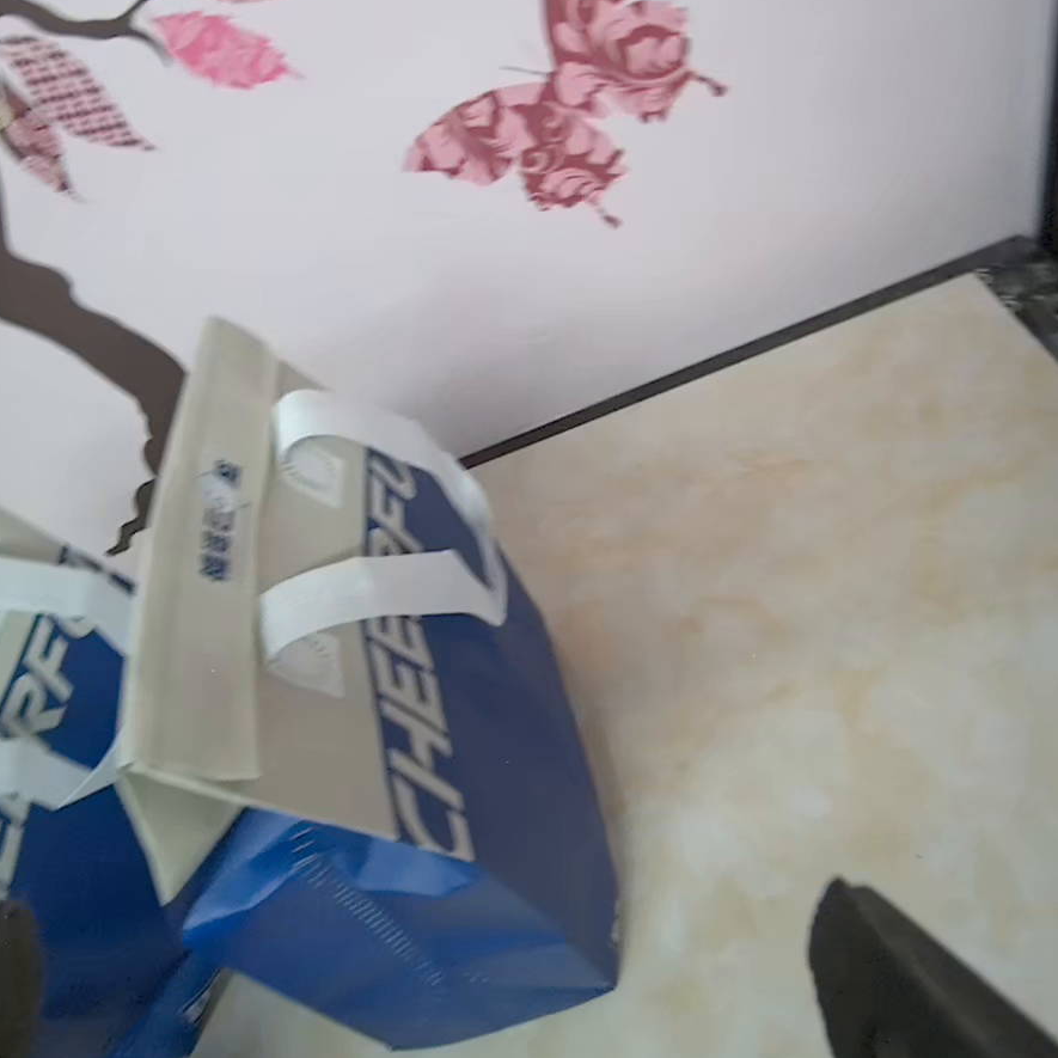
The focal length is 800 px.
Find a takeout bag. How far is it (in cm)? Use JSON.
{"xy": [359, 784], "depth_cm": 24.6}
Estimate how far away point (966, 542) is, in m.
0.406
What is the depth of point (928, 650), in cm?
38.3
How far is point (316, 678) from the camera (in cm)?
26.1
